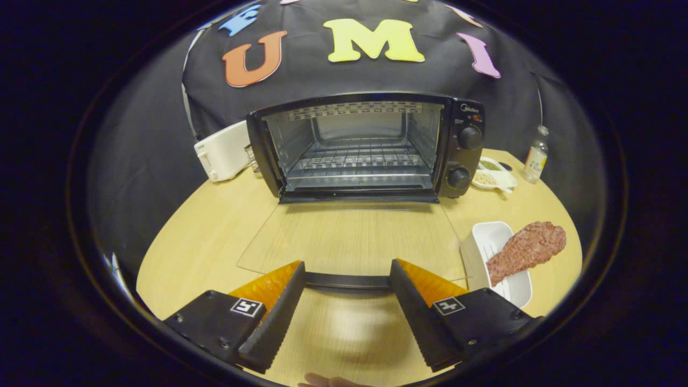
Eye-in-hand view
Checking: how far is the black toaster oven at (371, 145) from my camera right now (centimeters)? Answer in JSON.
=> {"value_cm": 41.0}
Tell me if the white toaster at (223, 151) is farther away than the white rectangular dish at (492, 234). Answer in JSON.
=> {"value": true}
Give the depth of the surface at (456, 109) relative to the camera. Measure in centimeters. Answer in JSON.
=> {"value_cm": 15.8}
depth of the surface at (227, 185)
Measure in centimeters. Answer in JSON.
=> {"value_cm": 42.1}
distance camera the surface at (335, 209)
Measure in centimeters. Answer in JSON.
=> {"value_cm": 29.1}
Give the depth of the surface at (340, 159) relative to the camera. Measure in centimeters. Answer in JSON.
=> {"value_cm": 35.8}
The surface at (479, 183) is how far from the camera (centimeters)? Answer in JSON.
=> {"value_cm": 28.9}
Give the depth of the surface at (389, 209) relative to the camera. Measure in centimeters. Answer in JSON.
=> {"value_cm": 27.8}
